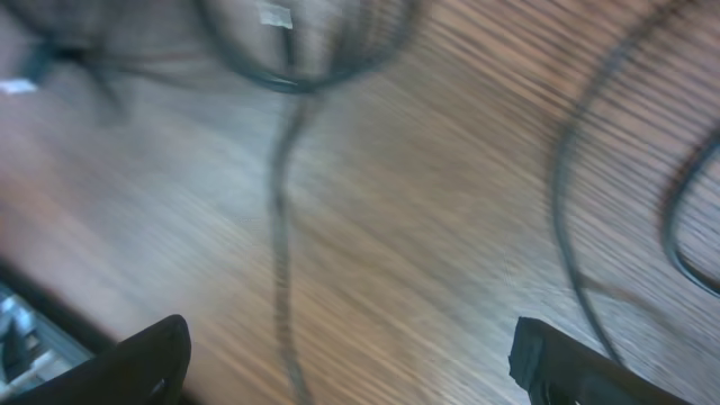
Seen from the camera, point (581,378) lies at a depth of 3 inches.
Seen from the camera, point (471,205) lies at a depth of 6 inches.
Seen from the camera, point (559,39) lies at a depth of 4 inches.
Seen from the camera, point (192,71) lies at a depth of 7 inches.
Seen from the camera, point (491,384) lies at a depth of 7 inches.
